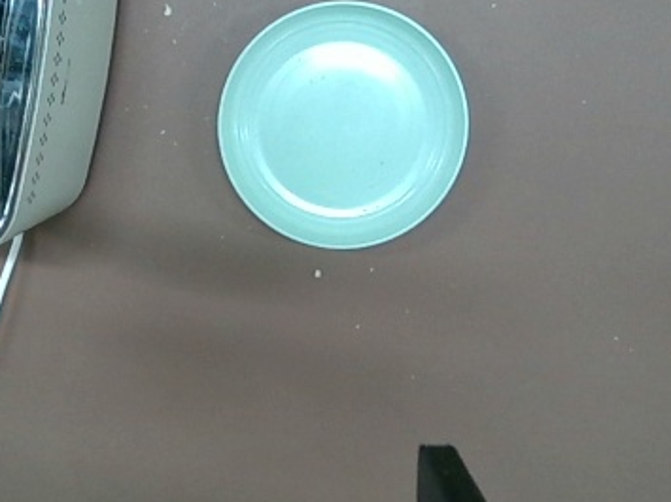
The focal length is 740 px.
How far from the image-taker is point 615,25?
1.967 ft

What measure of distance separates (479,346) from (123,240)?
1.046ft

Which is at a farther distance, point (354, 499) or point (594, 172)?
point (354, 499)

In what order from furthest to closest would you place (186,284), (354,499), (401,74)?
(354,499), (186,284), (401,74)

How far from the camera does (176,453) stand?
0.666 m

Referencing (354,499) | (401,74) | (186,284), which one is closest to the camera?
(401,74)

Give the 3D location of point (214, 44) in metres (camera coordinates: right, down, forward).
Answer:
(-0.100, -0.170, 0.585)

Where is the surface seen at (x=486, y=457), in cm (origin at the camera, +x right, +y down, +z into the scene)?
(13.0, 18.0, 68.0)

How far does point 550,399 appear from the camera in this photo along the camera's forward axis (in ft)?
2.198

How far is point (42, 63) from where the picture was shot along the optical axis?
419 millimetres

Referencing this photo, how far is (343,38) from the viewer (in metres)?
0.579

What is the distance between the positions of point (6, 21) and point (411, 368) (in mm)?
432

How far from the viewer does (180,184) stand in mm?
610

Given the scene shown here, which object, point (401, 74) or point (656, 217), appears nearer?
point (401, 74)

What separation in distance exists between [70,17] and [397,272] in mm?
336

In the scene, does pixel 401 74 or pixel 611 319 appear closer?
pixel 401 74

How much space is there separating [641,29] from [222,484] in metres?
0.527

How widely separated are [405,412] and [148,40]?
1.277 feet

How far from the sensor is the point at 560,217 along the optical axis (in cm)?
63.4

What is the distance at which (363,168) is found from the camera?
0.607 meters

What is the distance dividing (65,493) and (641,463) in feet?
1.688

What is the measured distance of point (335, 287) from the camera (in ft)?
2.093

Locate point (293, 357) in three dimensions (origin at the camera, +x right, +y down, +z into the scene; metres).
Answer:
(-0.038, 0.092, 0.650)
